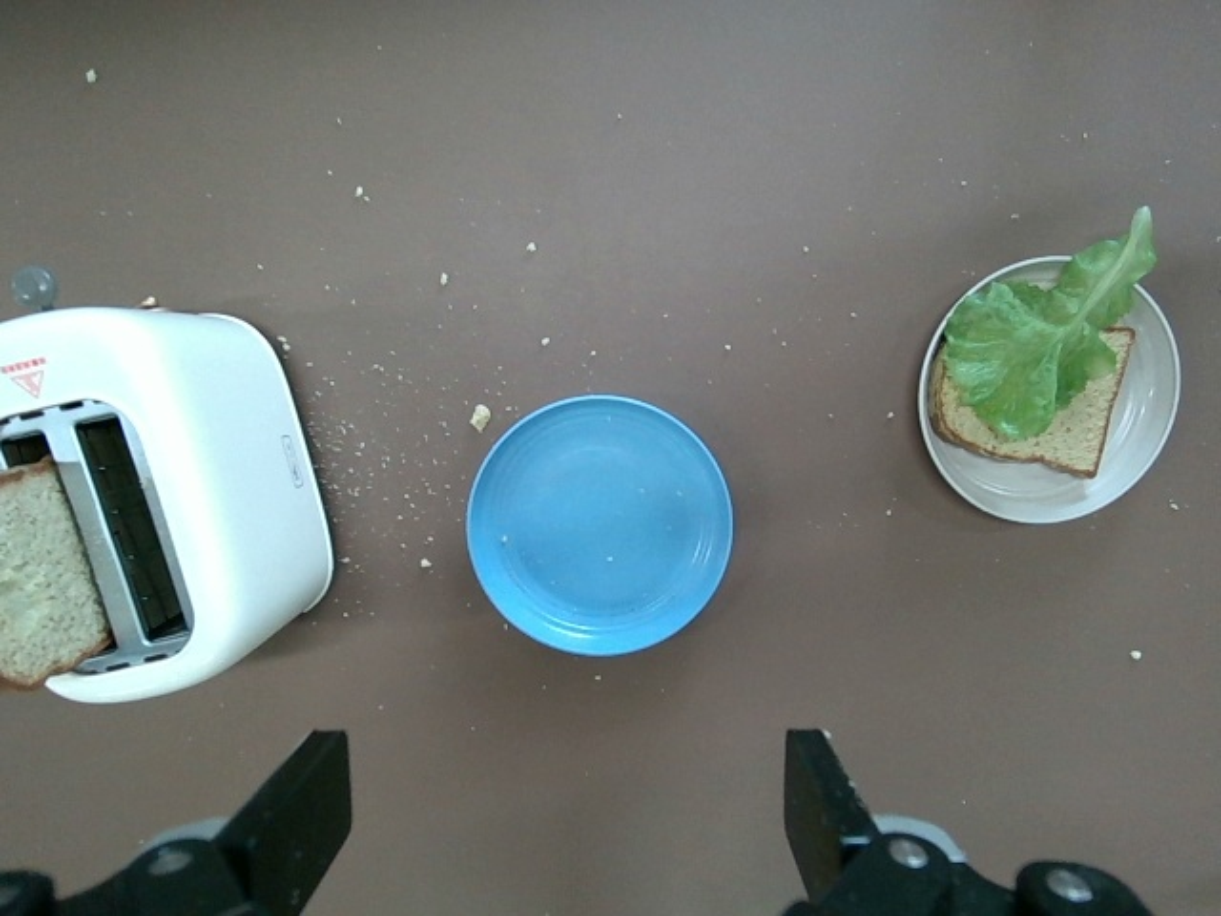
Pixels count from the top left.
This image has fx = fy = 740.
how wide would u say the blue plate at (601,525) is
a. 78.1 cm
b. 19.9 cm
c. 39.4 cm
b. 19.9 cm
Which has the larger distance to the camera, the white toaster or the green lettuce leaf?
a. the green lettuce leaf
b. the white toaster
a. the green lettuce leaf
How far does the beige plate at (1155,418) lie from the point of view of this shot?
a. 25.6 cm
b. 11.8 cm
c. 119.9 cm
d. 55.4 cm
d. 55.4 cm
